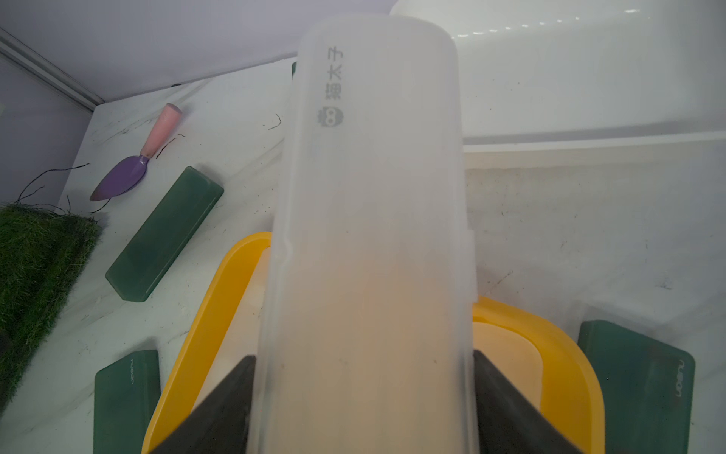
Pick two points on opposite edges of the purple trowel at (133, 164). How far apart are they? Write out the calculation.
Physical size ≈ 19.8 cm
Edges: (104, 199), (180, 110)
Size in the image = √((180 − 104)² + (199 − 110)²) = 117 px
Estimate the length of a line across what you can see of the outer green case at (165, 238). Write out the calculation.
Physical size ≈ 7.4 cm
Edges: (144, 222), (181, 250)
Size in the image = √((181 − 144)² + (250 − 222)²) = 46 px
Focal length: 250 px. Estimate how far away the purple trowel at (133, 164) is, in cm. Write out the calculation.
Distance = focal length × physical size ÷ size in the image = 250 × 19.8 ÷ 117 = 42.3 cm
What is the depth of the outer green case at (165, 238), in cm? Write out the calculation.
Distance = focal length × physical size ÷ size in the image = 250 × 7.4 ÷ 46 = 40.2 cm
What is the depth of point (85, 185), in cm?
49.2
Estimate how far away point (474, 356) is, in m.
0.088
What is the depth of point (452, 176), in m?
0.105
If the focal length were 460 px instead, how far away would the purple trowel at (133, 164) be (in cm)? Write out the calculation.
Distance = focal length × physical size ÷ size in the image = 460 × 19.8 ÷ 117 = 77.8 cm
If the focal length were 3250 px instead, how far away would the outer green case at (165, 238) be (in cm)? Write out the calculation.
Distance = focal length × physical size ÷ size in the image = 3250 × 7.4 ÷ 46 = 522.8 cm
